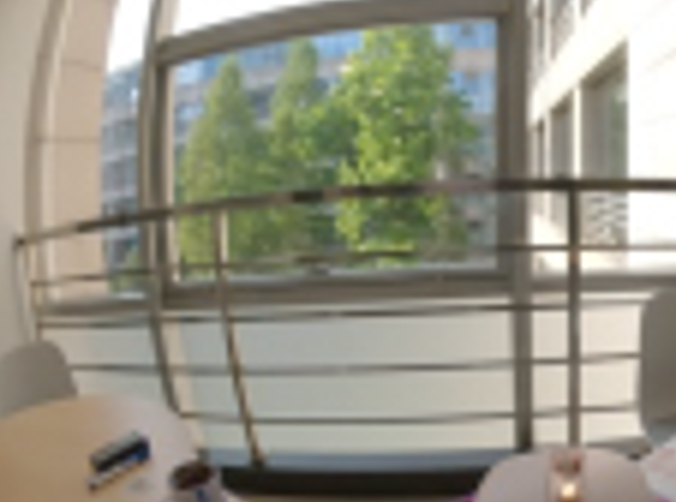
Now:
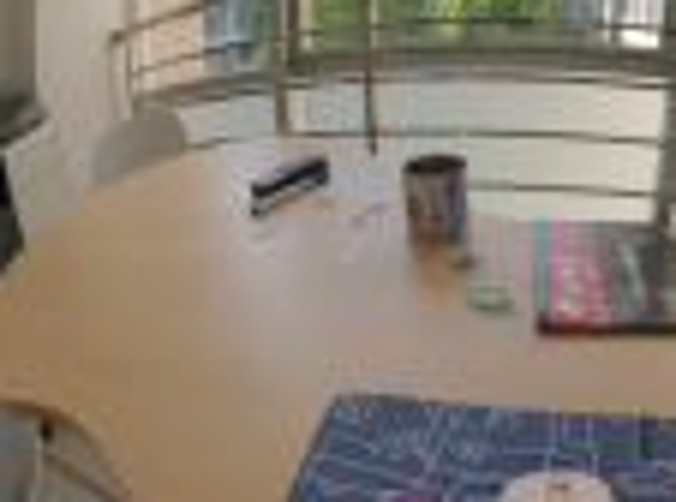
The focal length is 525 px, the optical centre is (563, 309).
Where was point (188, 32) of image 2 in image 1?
[77, 250]
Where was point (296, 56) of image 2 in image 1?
[169, 289]
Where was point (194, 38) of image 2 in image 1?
[82, 260]
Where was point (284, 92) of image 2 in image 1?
[159, 325]
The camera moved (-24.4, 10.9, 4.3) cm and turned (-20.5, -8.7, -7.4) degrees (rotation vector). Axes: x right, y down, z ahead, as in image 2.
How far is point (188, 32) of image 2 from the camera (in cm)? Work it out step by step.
Same point in image 1: (77, 250)
Lens distortion: too large to triangulate
Depth by eye ≈ 156.7 cm
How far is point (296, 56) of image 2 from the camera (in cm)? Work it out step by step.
Same point in image 1: (169, 289)
Lens distortion: too large to triangulate
Depth by eye ≈ 170.4 cm
